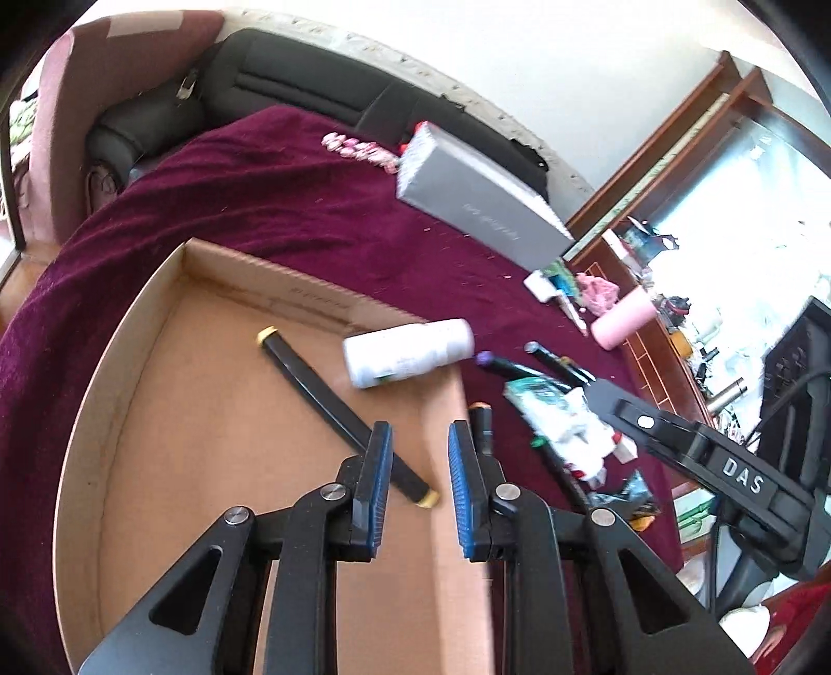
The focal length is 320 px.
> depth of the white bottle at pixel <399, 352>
Looks like 19.7 cm.
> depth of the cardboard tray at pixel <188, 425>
Looks like 13.3 cm.
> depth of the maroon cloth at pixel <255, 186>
Looks like 25.0 cm.
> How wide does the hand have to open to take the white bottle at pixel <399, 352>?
The white bottle at pixel <399, 352>: about 3.3 cm.
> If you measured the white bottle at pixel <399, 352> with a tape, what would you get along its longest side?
That's around 8.4 cm.
